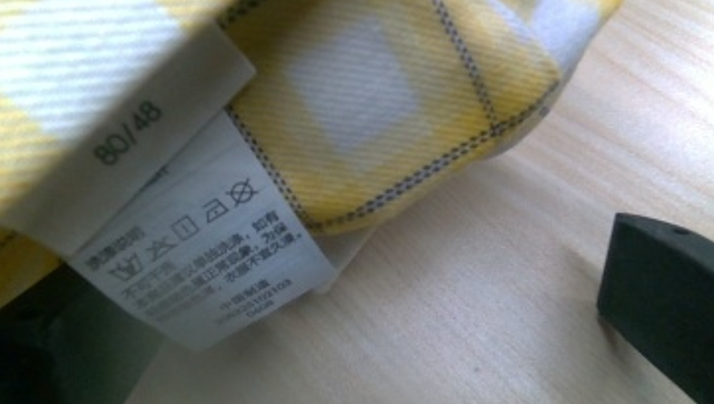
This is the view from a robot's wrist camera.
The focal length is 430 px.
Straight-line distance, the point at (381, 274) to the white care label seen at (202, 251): 2.2 inches.
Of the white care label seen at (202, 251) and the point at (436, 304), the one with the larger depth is the point at (436, 304).
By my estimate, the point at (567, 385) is 4.1 inches from the camera.
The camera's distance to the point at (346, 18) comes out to 2.6 inches.
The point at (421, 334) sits 4.3 inches from the camera.
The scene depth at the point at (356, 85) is 2.7 inches.
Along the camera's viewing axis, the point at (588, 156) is 5.1 inches out.
